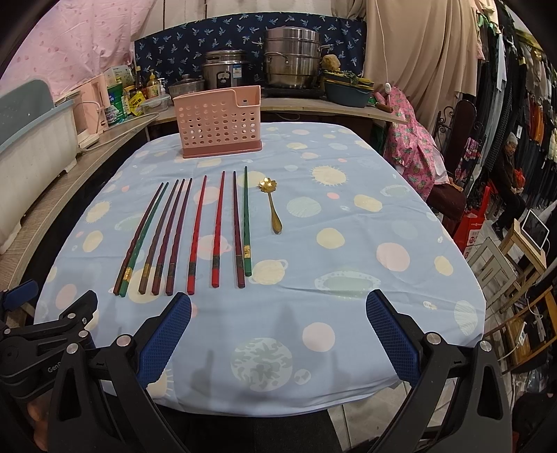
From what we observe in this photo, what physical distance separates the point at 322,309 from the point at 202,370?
0.416 feet

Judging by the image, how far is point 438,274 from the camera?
22.2 cm

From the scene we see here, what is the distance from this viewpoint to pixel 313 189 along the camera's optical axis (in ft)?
1.131

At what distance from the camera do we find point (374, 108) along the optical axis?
2.879 ft

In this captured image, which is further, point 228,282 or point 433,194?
point 433,194

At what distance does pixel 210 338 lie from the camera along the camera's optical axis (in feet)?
0.576

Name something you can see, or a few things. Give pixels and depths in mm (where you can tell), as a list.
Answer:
- blue spotted tablecloth (366, 244): 260 mm
- gold spoon (272, 206): 313 mm
- rice cooker (225, 73): 803 mm
- seated person (510, 174)
- pink perforated utensil holder (219, 122): 399 mm

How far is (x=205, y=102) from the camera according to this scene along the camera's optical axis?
0.362m

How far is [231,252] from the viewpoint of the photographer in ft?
0.826

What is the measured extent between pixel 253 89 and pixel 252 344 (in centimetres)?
48.3

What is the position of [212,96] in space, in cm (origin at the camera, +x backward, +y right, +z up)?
(-35.5, -13.6, 27.8)

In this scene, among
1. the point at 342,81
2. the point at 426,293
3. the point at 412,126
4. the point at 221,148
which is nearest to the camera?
the point at 426,293

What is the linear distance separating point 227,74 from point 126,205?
86.4 cm

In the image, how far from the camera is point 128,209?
313 mm

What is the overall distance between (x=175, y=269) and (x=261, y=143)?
1.206 feet

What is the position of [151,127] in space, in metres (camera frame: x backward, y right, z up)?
(-0.714, -0.544, 0.452)

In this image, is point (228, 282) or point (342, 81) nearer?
point (228, 282)

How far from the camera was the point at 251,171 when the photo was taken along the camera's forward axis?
386 mm
